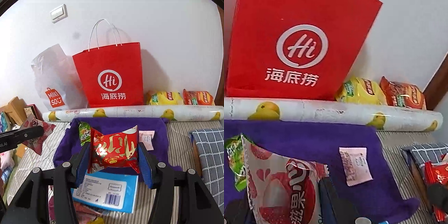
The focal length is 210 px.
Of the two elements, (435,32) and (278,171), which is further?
(435,32)

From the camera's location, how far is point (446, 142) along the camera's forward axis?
28.18 inches

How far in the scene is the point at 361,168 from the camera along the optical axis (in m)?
0.376

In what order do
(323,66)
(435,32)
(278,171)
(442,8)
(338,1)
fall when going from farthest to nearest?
(435,32), (442,8), (323,66), (338,1), (278,171)

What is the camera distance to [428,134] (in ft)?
2.109

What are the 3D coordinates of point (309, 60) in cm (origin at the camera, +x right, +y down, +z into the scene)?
(-4.3, -8.8, 35.5)

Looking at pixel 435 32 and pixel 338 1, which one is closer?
pixel 338 1

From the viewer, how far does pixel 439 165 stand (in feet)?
0.617

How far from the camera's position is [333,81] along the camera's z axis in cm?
41.4

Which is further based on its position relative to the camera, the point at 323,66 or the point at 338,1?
the point at 323,66

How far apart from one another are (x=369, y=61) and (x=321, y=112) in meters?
0.268

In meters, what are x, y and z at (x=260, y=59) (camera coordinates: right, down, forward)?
(-0.120, -0.087, 0.323)

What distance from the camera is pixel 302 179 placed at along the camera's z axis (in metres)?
0.109

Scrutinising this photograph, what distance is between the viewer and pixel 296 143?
37.4 centimetres

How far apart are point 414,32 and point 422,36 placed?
3.9 centimetres

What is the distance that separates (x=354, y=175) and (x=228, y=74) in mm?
282

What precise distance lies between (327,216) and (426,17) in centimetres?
61.3

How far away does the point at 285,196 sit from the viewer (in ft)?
0.330

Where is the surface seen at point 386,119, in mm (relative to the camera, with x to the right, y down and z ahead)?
(115, 15, 476)

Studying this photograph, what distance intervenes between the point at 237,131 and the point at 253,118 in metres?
0.035

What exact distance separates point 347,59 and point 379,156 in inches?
7.70

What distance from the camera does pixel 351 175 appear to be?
36.5 centimetres

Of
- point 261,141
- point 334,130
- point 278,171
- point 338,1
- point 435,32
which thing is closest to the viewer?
point 278,171
